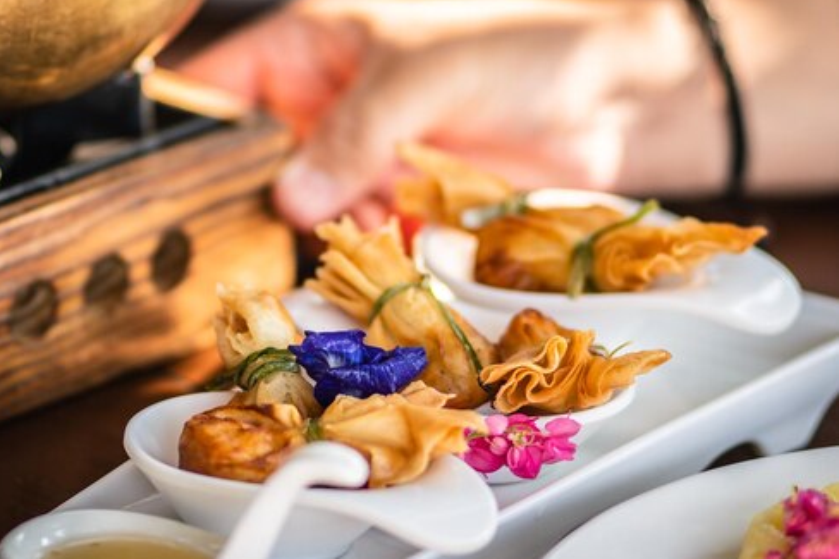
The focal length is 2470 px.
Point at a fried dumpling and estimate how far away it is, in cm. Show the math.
Location: (346, 420)
Endpoints: (177, 448), (483, 423)
Size in the image = √((483 − 177)² + (448 − 423)²) = 307 px
Real size ≈ 7.7 cm
Depth = focal length × real size ÷ size in the image = 2470 × 7.7 ÷ 307 = 62.0 cm
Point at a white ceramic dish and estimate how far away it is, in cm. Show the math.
Location: (697, 296)
Endpoints: (422, 255), (800, 300)
Size in the image = √((800 − 422)² + (300 − 255)²) = 381 px
Real size ≈ 11.2 cm
Depth = focal length × real size ÷ size in the image = 2470 × 11.2 ÷ 381 = 72.6 cm
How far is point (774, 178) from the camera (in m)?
0.936
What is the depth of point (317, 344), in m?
0.648
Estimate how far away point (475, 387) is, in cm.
67.5
